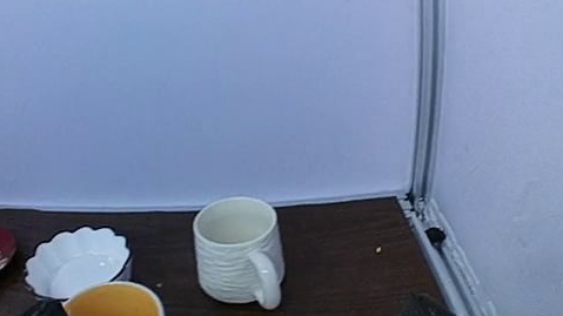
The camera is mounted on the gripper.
Q: Pushing the white bowl at (86, 257) rightward: does that bring it nearer the image centre?
A: yes
Q: To set a cup down right next to the white bowl at (86, 257), which side of the image should it go on, left or right?
A: left
